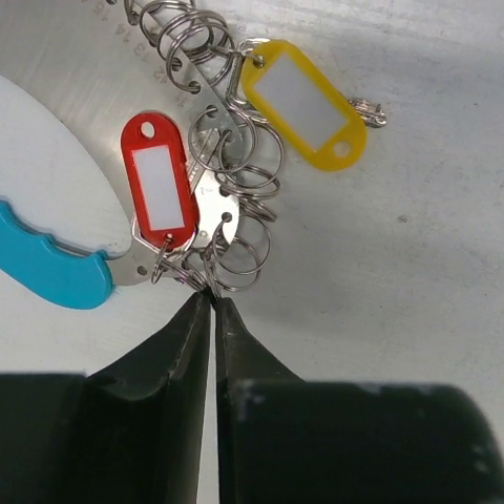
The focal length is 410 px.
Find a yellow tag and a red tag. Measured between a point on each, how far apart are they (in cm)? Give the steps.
Yellow tag: at (286, 88), depth ≈ 13.4 cm
Red tag: at (152, 149), depth ≈ 14.7 cm
Difference in the image plane ≈ 4.9 cm
Depth difference = 14.7 - 13.4 = 1.3 cm
Distance = √(difference in the image plane² + depth difference²) = √(4.9² + 1.3²) = 5.1 cm
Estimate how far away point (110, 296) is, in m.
0.18
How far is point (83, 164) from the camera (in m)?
0.16
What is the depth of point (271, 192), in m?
0.15
